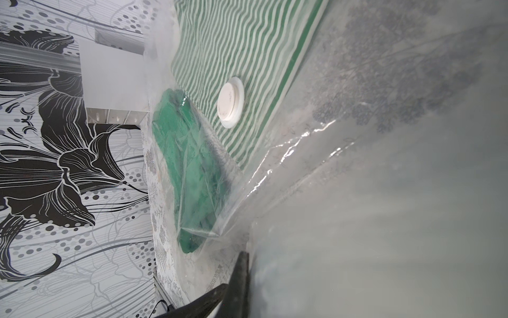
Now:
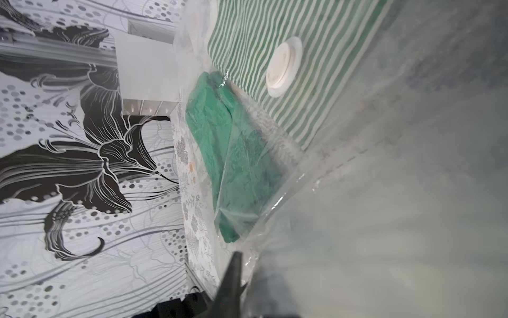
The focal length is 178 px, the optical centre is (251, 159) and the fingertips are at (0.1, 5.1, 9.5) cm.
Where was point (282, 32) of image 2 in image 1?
[229, 70]
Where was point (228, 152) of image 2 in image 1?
[188, 166]
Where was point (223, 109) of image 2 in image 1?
[184, 126]
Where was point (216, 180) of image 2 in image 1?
[179, 192]
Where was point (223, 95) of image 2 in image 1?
[183, 114]
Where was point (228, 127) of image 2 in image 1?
[188, 143]
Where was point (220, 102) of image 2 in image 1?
[181, 120]
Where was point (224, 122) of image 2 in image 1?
[185, 138]
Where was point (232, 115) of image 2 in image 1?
[192, 133]
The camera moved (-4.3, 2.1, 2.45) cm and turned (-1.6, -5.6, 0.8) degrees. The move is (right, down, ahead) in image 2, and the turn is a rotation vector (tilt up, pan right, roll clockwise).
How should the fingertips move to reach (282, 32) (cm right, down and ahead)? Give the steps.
Match in image 1: (229, 70)
Lens distortion: small
Corrected for the turn = (229, 70) rotated by (1.6, 5.6, -0.8) degrees = (245, 65)
Parallax in x = 245 − 282 = -37 px
Pixels from centre = 245 − 251 = -6 px
Depth = (focal length × move right − pixels from centre × move ahead) ÷ parallax = (178 × (-4.3) − (-6) × 2.45) ÷ (-37) = (-765.4 − (-14.7)) ÷ (-37) = -750.7 ÷ (-37) = 20.3 cm
Right of the camera ≈ 3.5 cm
Down from the camera ≈ -13.4 cm
From the fingertips = (right, down, depth) − fingertips = (3.5, -13.4, 20.3) − (0.1, 5.1, 9.5) = (3.4, -18.5, 10.8) cm
Would closing now pinch that exact spot? no
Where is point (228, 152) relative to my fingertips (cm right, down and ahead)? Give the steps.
Match in image 1: (188, 166)
Lens distortion: small
Corrected for the turn = (188, 166) rotated by (1.6, 5.6, -0.8) degrees = (207, 162)
Parallax in x = 207 − 228 = -21 px
Pixels from centre = 207 − 251 = -44 px
Depth = (focal length × move right − pixels from centre × move ahead) ÷ parallax = (178 × (-4.3) − (-44) × 2.45) ÷ (-21) = (-765.4 − (-107.8)) ÷ (-21) = -657.6 ÷ (-21) = 31.3 cm
Right of the camera = (x − centre x) × depth ÷ focal length = (228 − 251) × 31.3 ÷ 178 = -4.0 cm
Down from the camera = (y − centre y) × depth ÷ focal length = (152 − 159) × 31.3 ÷ 178 = -1.2 cm
From the fingertips = (right, down, depth) − fingertips = (-4.0, -1.2, 31.3) − (0.1, 5.1, 9.5) = (-4.1, -6.3, 21.8) cm
Would closing now pinch that exact spot? no
